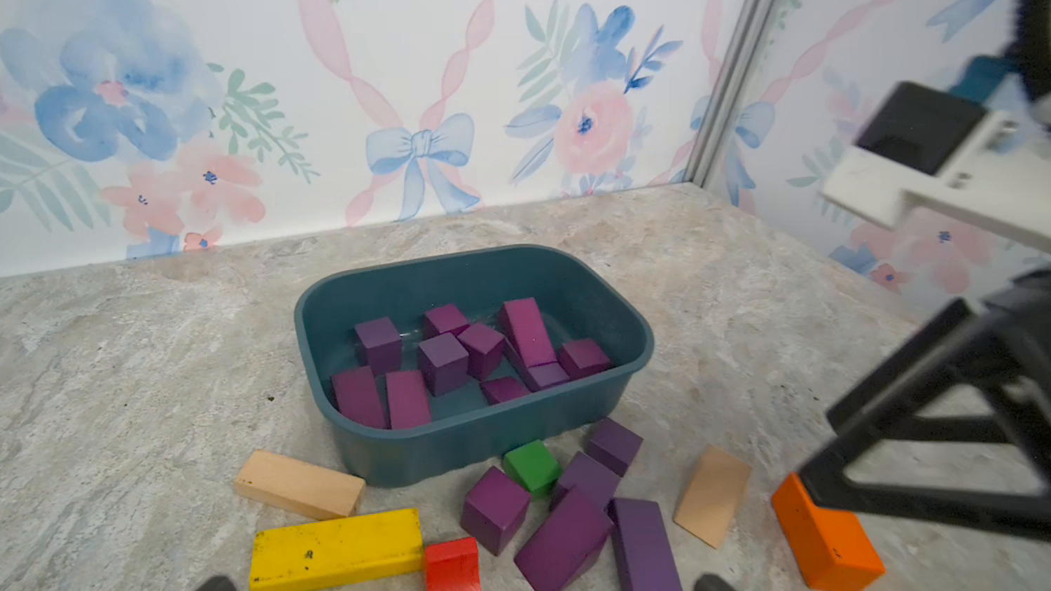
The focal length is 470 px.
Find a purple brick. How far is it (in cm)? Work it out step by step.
Position in the image: (498, 501)
Endpoints: (470, 491), (518, 528)
Span in pixels = sqrt((518 - 470)^2 + (528 - 491)^2) = 61 px
Actual span ≈ 3.3 cm
Depth = focal length * actual span / span in pixels = 470 * 3.3 / 61 = 25.4 cm
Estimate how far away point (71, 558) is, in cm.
25.4
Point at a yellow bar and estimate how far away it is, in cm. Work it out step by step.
Position in the image: (348, 550)
Endpoints: (251, 566), (422, 539)
Span in pixels = sqrt((422 - 251)^2 + (566 - 539)^2) = 173 px
Actual span ≈ 8.9 cm
Depth = focal length * actual span / span in pixels = 470 * 8.9 / 173 = 24.2 cm
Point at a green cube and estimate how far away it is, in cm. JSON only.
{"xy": [530, 463], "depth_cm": 30.9}
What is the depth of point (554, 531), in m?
0.265
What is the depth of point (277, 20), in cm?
44.7
